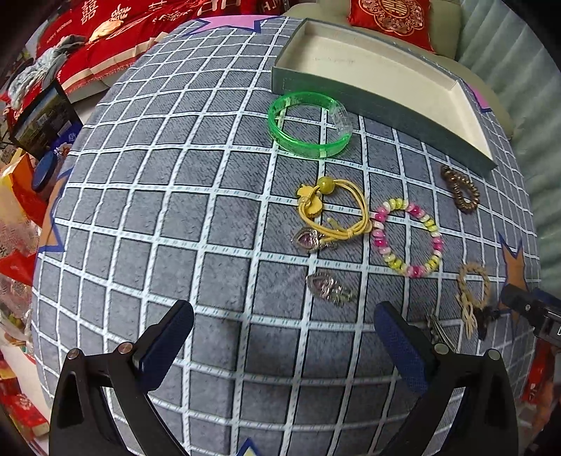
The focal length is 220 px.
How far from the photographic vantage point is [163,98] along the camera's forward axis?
0.589ft

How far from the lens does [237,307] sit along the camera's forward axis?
0.137 metres

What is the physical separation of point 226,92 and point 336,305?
22.7cm

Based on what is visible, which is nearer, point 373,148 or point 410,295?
point 410,295

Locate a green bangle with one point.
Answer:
(309,126)

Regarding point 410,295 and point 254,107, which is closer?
point 410,295

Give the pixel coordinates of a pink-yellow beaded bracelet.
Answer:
(407, 239)

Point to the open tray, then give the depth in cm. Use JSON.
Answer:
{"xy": [382, 105], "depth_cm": 16.4}

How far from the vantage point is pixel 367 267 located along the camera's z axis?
149mm

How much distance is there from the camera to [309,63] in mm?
204

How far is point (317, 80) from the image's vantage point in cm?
15.9

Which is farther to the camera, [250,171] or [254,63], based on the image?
[254,63]

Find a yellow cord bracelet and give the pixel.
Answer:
[337, 210]

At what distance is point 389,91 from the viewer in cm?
20.3

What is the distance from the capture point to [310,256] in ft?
0.488

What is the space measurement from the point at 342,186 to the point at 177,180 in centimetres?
13.1

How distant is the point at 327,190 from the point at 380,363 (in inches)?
5.41

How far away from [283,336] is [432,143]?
246mm

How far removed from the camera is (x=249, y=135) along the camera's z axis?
0.552 ft

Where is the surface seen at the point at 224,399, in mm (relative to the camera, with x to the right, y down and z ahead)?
(-42, 113, 119)

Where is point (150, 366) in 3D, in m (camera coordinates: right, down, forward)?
(-0.051, 0.049, 0.062)
